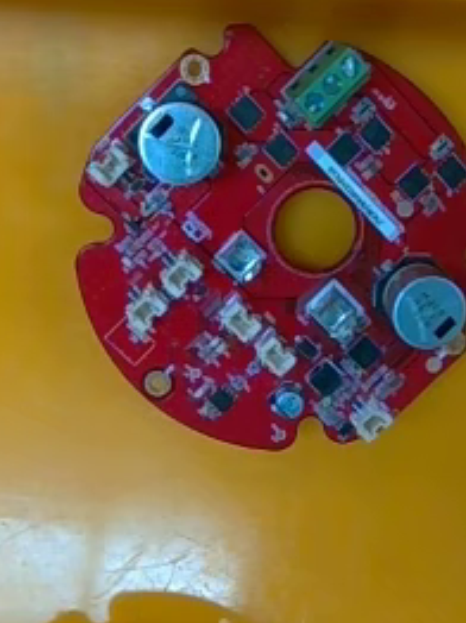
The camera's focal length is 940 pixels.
If I drew a straight line from pixel (115, 20) to pixel (279, 372), how long would it be (cm)? Tell me briefly.
I'd say 8.4 cm.
What's the depth of pixel (167, 167) in this frame (cm)? Tell me briefly.
It's 18.9 cm away.
Measure pixel (167, 167) to pixel (310, 455), straight line. In cm, please. Tell me briefly.
About 8.8 cm apart.
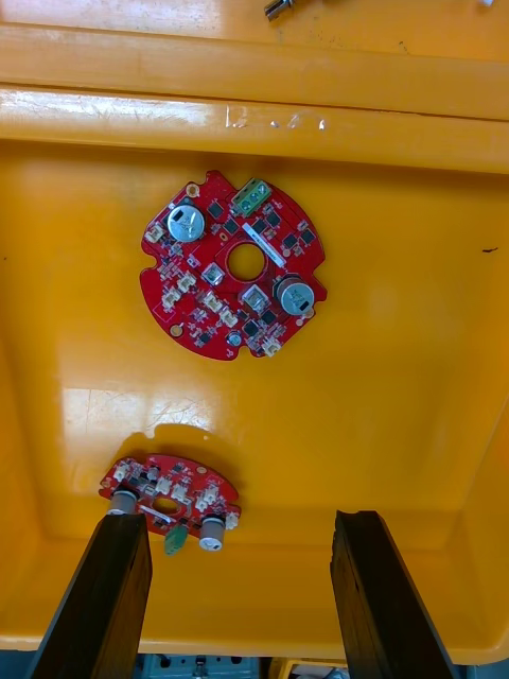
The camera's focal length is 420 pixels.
If I drew a straight line from pixel (212, 66) to the yellow bin at (415, 349), how long would it be (cm)? Tell me briefly.
I'd say 18.1 cm.
What's the depth of the yellow bin at (415, 349) in this frame (cm)? Tell me briefly.
It's 23.9 cm away.
Measure pixel (237, 327) to pixel (208, 525), straight line. In cm, please. Tell me briefly.
About 14.7 cm apart.
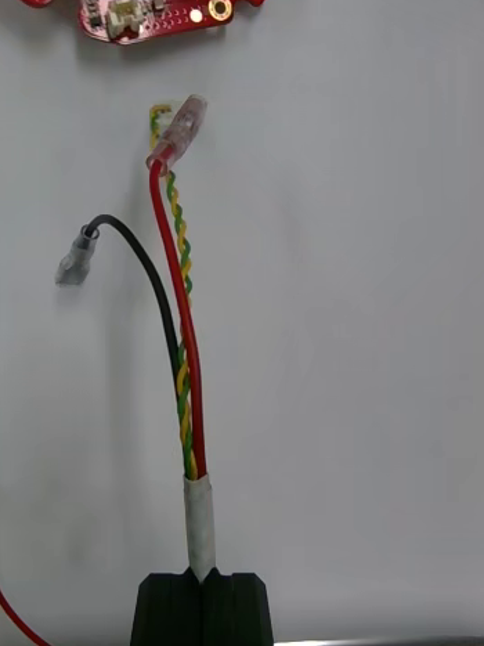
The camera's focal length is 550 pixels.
If I drew a straight line from pixel (14, 587) to pixel (296, 129), how long would it be (cm)? Tell me briefly.
I'd say 17.3 cm.
What's the depth of pixel (14, 587) in this frame (cm)? Tell me briefly.
It's 17.9 cm away.
Measure pixel (49, 592) to pixel (284, 490), straight line. In cm, please. Tell me briefly.
About 8.8 cm apart.
